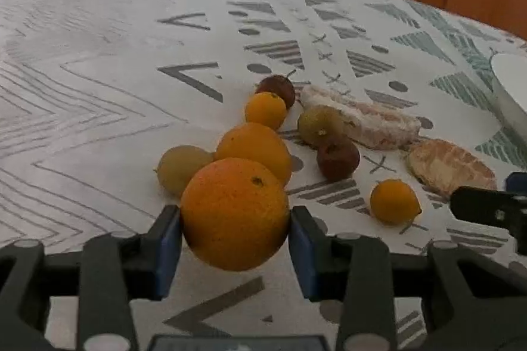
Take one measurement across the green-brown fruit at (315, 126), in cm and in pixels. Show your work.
Real size ~ 2.7 cm
Edge pixels: (299, 135), (339, 114)
Size in pixels = sqrt((339 - 299)**2 + (135 - 114)**2) = 45 px
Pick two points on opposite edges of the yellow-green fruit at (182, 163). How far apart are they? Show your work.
Real size ~ 2.5 cm
Edge pixels: (162, 186), (197, 147)
Size in pixels = sqrt((197 - 162)**2 + (186 - 147)**2) = 52 px
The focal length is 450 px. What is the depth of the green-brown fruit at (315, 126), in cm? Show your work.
Depth = focal length * real size / size in pixels = 450 * 2.7 / 45 = 27.0 cm
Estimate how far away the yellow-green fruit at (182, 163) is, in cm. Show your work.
Depth = focal length * real size / size in pixels = 450 * 2.5 / 52 = 21.6 cm
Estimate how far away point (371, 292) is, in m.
0.076
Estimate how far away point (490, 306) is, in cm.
6.3
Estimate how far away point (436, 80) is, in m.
0.386
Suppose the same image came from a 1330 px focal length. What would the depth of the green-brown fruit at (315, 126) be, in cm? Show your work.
Depth = focal length * real size / size in pixels = 1330 * 2.7 / 45 = 79.8 cm
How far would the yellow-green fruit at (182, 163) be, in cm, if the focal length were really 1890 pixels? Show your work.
Depth = focal length * real size / size in pixels = 1890 * 2.5 / 52 = 90.9 cm
